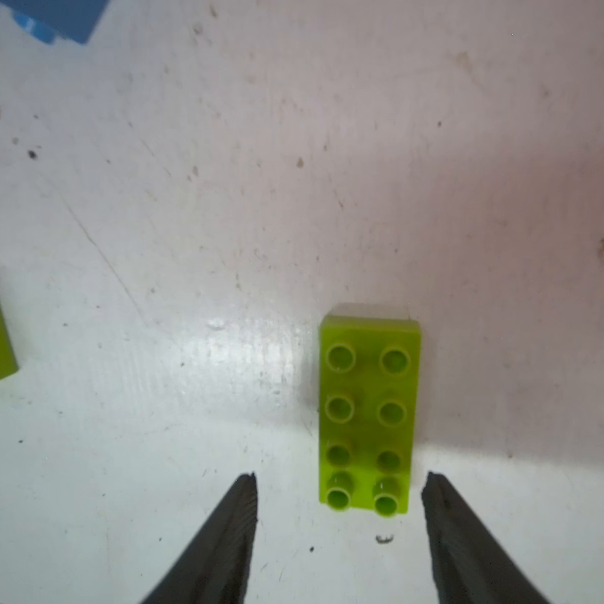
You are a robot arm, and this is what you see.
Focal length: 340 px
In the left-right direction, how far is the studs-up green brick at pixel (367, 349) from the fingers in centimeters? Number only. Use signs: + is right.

1.1

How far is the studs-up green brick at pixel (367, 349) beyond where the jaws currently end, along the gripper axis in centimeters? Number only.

2.4

